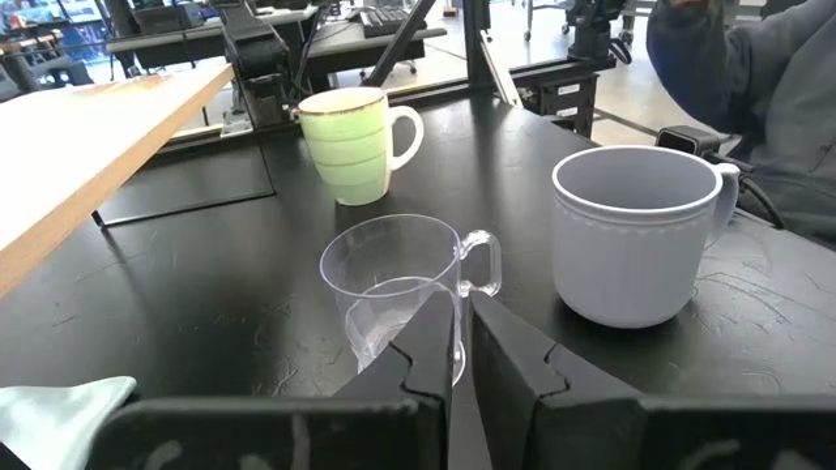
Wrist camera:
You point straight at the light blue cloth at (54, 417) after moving 21.7 cm left and 12.0 cm down.
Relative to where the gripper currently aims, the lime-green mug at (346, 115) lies 7.8 cm left and 3.0 cm up.
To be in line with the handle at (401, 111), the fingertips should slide 3.2 cm left.
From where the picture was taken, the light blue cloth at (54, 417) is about 23.6 cm away.
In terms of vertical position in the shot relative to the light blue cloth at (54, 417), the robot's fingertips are further up.
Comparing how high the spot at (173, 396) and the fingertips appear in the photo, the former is lower.
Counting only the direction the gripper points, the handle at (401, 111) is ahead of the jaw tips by 35.7 cm.
